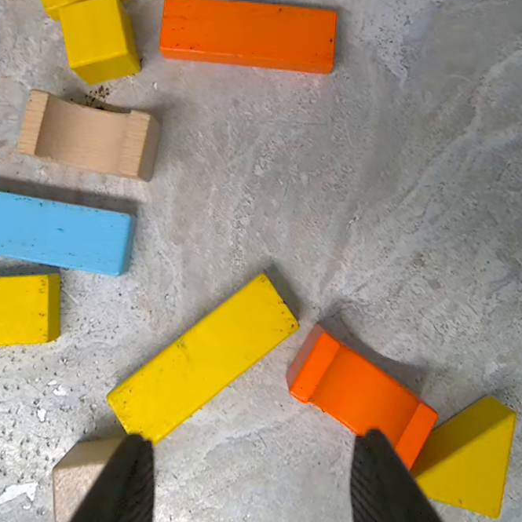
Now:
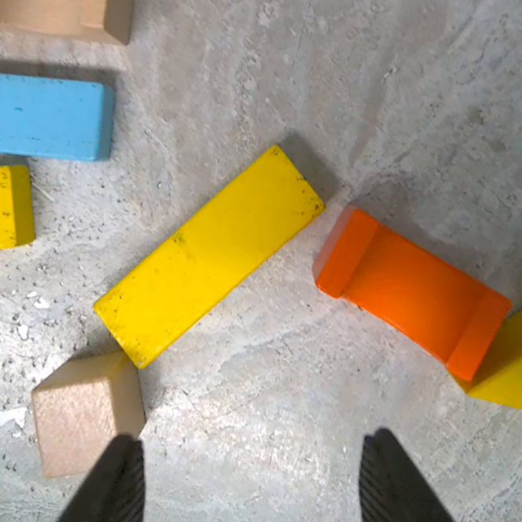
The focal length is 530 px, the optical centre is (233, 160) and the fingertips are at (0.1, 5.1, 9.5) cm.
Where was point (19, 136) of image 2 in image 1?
[58, 252]
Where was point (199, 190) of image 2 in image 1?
[199, 303]
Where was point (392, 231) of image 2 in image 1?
[350, 347]
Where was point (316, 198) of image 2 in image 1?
[292, 318]
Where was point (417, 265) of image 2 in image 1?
[370, 377]
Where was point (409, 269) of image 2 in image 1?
[363, 380]
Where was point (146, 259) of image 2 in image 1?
[153, 359]
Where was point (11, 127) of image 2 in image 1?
[52, 243]
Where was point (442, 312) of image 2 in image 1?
[386, 418]
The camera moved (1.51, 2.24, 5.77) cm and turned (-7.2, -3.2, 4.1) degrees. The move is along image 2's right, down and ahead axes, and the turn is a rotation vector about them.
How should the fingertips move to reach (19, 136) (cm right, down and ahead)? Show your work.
Match in image 1: (58, 252)
Lens distortion: small
With the camera's turn undone = (58, 252) rotated by (7.2, 3.2, -4.1) degrees = (97, 194)
Shift in x = 97 - 19 = 78 px
Pixels from centre = 97 - 233 = -136 px
Depth = (focal length × move right - pixels from centre × move ahead) / shift = (530 × 1.51 - (-136) × 5.77) / 78 = (800.3 - (-784.72)) / 78 = 1585.02 / 78 = 20.3 cm
Right of the camera = (x - centre x) × depth / focal length = (19 - 233) × 20.3 / 530 = -8.2 cm
Down from the camera = (y - centre y) × depth / focal length = (136 - 160) × 20.3 / 530 = -0.9 cm
Offset = (right, down, depth) - fingertips = (-8.2, -0.9, 20.3) - (0.1, 5.1, 9.5) = (-8.3, -6.0, 10.8) cm
Between the fingers? no
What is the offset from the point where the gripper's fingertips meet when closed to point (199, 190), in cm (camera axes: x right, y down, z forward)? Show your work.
Match in image 1: (199, 303)
Lens distortion: small, but non-square pixels can throw off triangulation
Depth ≈ 21.5 cm
Right of the camera = (x - centre x) × depth / focal length = (199 - 233) × 21.5 / 530 = -1.4 cm
Down from the camera = (y - centre y) × depth / focal length = (190 - 160) × 21.5 / 530 = 1.2 cm
Offset = (right, down, depth) - fingertips = (-1.4, 1.2, 21.5) - (0.1, 5.1, 9.5) = (-1.5, -3.9, 12.0) cm
Between the fingers? no
